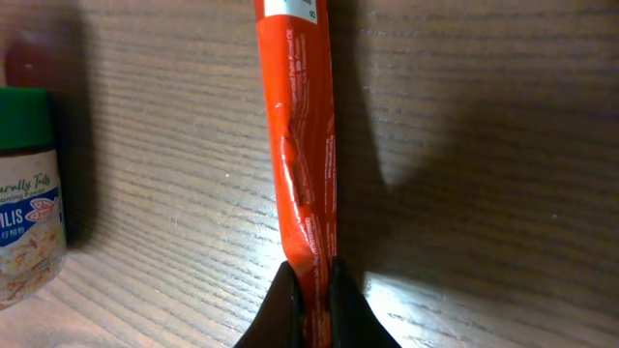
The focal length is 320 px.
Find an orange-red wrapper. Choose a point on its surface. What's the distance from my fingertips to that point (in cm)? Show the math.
Where the fingertips would meet: pixel (306, 287), depth ≈ 9.5 cm
Orange-red wrapper: pixel (293, 23), depth ≈ 7.6 cm
Ahead = object depth − fingertip depth = 7.6 − 9.5 = -1.9 cm
Right of the fingertips ≈ -0.3 cm
Down from the fingertips ≈ -7.1 cm
Distance = √(ahead² + right² + down²) = √((-1.9)² + (-0.3)² + (-7.1)²) = 7.4 cm
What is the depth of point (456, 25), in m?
0.080
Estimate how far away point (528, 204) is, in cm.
8.1
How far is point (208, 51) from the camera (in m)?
0.109
